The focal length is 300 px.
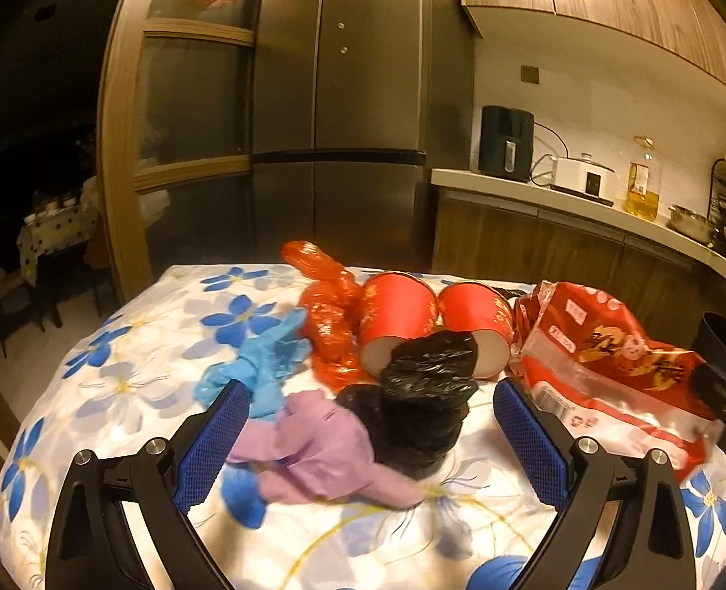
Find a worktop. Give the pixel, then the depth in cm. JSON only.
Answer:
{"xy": [131, 372], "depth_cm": 20.6}

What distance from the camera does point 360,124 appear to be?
78.5 cm

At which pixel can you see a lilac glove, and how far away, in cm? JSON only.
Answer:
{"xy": [319, 450], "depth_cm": 13.8}

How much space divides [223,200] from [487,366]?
3.995 feet

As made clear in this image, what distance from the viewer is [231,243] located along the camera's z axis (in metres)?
1.227

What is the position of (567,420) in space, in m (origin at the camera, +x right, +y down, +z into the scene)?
(0.116, 0.071, 0.129)

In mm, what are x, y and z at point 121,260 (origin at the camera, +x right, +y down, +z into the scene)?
(-809, -121, 757)

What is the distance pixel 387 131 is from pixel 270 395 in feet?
2.580

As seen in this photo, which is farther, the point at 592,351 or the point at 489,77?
the point at 489,77

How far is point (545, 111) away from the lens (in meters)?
0.976

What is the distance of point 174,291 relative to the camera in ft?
1.212

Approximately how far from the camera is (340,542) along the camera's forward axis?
11.5 cm

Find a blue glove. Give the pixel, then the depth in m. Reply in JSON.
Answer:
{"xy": [261, 367], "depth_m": 0.203}

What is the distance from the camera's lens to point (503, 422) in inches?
3.74

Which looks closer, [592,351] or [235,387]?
[235,387]

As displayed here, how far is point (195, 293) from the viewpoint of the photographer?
1.196 ft

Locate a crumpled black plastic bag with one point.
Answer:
[426, 401]

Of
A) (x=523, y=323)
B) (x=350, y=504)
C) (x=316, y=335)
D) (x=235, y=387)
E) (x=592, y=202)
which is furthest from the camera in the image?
(x=592, y=202)

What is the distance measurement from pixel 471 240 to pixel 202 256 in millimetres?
1039

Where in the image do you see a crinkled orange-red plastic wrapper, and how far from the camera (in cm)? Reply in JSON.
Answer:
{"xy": [324, 304], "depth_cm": 26.2}

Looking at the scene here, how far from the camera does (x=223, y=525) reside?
0.112 metres

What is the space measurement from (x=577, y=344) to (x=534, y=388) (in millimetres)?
39
